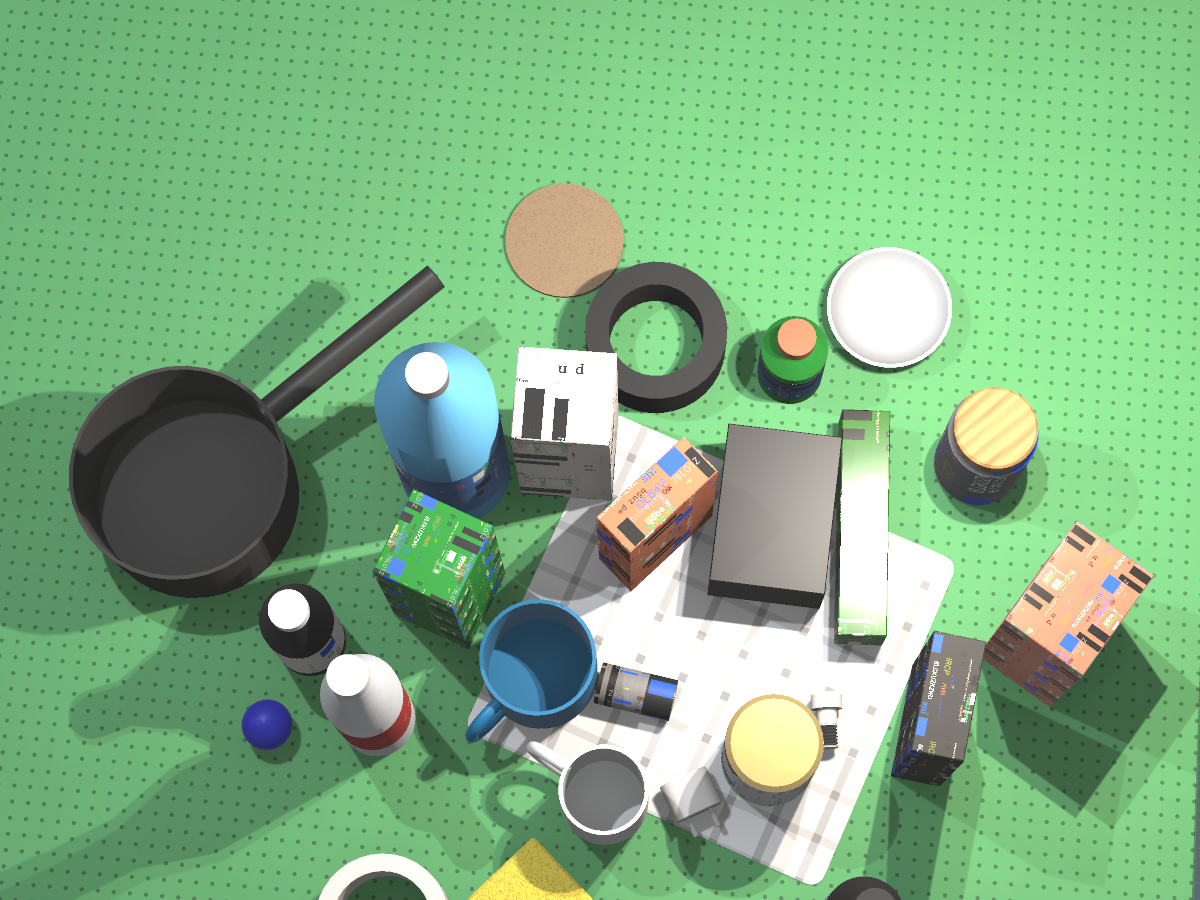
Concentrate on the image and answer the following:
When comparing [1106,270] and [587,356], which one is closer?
[587,356]

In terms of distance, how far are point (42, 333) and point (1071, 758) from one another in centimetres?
89.9

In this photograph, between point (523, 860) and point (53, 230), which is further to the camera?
point (53, 230)

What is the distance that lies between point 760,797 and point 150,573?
1.633ft

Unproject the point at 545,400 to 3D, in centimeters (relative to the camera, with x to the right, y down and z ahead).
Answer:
(-4.0, -3.7, 202.5)

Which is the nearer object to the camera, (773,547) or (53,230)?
(773,547)

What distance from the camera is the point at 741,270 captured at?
224.9 centimetres

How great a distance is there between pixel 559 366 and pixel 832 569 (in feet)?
1.021

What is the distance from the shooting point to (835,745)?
2140 millimetres

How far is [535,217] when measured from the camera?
2.257 meters

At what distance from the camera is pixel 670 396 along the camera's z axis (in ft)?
7.138

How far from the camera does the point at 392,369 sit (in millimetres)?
1976

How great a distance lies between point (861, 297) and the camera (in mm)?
2238

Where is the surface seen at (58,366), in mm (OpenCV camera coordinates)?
(-443, -68, 2238)

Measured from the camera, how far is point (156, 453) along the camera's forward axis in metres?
2.216

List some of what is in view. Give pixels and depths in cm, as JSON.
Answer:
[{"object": "bolt", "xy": [827, 715], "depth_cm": 214.3}, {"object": "battery", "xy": [635, 691], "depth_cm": 213.6}]

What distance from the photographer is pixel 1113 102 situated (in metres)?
2.277

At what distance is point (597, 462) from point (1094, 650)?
395 mm
